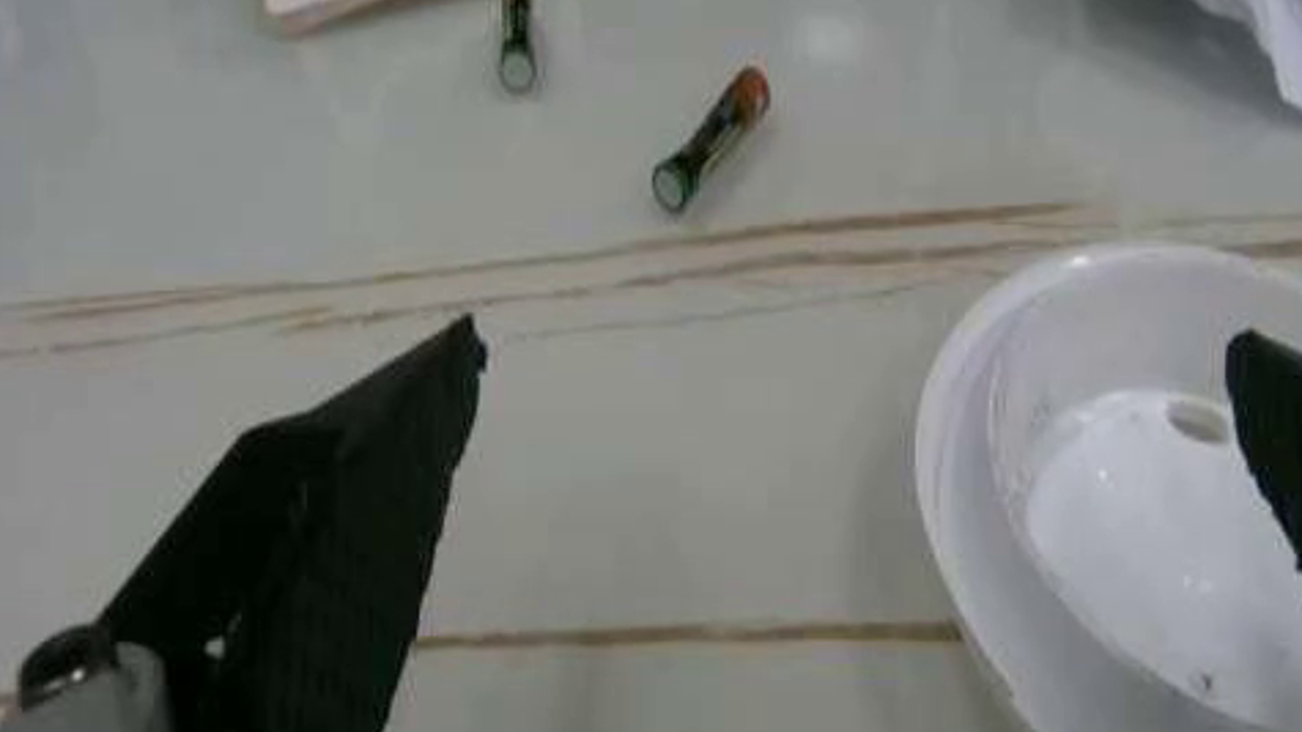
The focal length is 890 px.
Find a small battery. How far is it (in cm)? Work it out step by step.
Position in the image: (741, 108)
Edges: (658, 202), (764, 79)
Size in the image = sqrt((764 - 658)^2 + (202 - 79)^2) = 162 px
Physical size: about 4.0 cm
Depth = focal length * physical size / size in the image = 890 * 4.0 / 162 = 22.0 cm
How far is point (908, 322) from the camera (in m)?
0.18
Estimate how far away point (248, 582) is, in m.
0.07
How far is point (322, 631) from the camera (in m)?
0.08
